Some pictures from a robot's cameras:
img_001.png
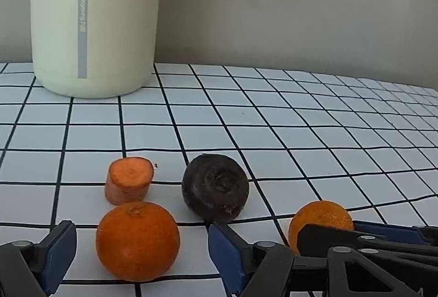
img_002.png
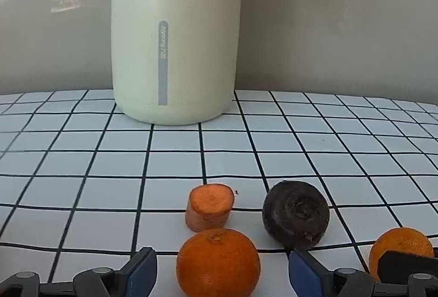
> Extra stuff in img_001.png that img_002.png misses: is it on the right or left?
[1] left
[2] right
2
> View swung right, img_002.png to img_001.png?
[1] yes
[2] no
1
